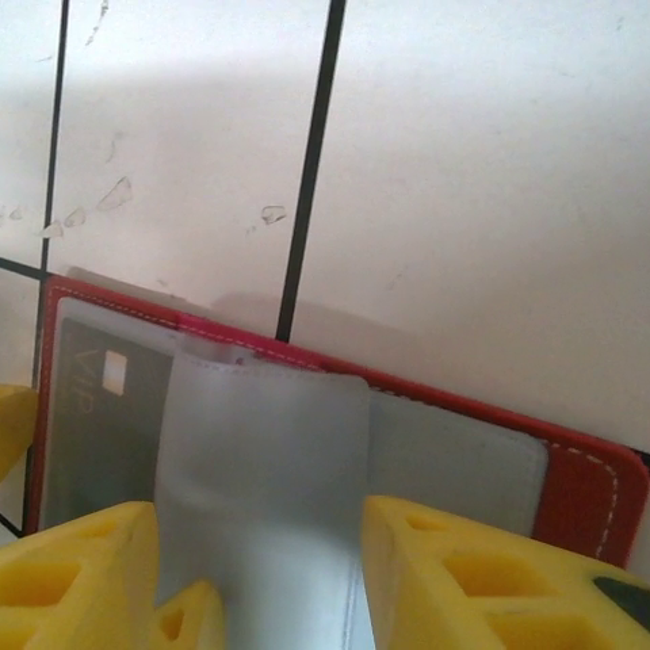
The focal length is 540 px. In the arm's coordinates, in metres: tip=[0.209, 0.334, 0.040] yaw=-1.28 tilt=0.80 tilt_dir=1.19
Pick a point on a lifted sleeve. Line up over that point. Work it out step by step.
Lifted sleeve: at (275, 474)
Going straight down, the gripper lands at: (311, 502)
Offset right in the picture ≈ -0.007 m
Offset up in the picture ≈ 0.005 m
Picture right, in the arm's axes = (cos(yaw), sin(yaw)) = (cos(-1.28), sin(-1.28)) = (0.287, -0.958)
Picture up, in the arm's axes = (-sin(yaw), cos(yaw)) = (0.958, 0.287)
Move = offset right × picture right + offset up × picture up = -0.007 × (0.287, -0.958) + 0.005 × (0.958, 0.287) = (0.003, 0.008) m
Target = tip + move = (0.209, 0.334) + (0.003, 0.008) = (0.212, 0.342) m
Distance to move = √(0.003² + 0.008²) = 0.009 m
Lined up to begin with (within 0.02 m)? 0.009 < 0.02, so yes
